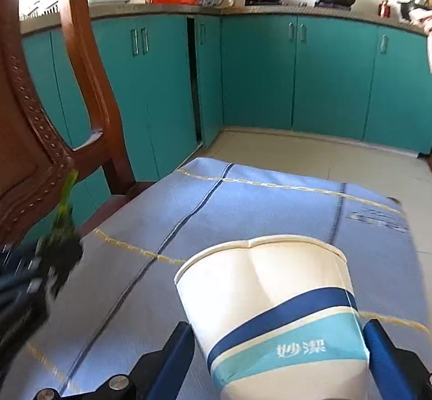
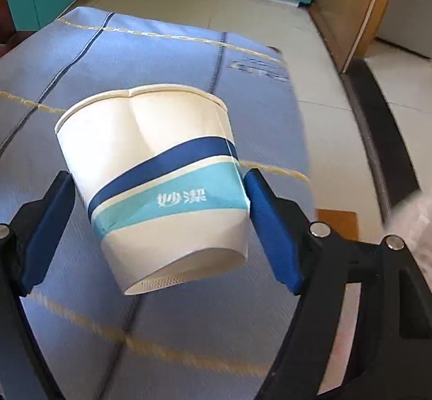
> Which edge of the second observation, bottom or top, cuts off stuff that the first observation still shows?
Top
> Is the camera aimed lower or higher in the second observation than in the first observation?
Lower
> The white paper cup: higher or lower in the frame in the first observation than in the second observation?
Lower
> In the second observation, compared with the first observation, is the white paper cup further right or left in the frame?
Left
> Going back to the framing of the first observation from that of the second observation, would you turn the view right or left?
Left
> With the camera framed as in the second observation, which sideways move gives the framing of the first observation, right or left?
Left
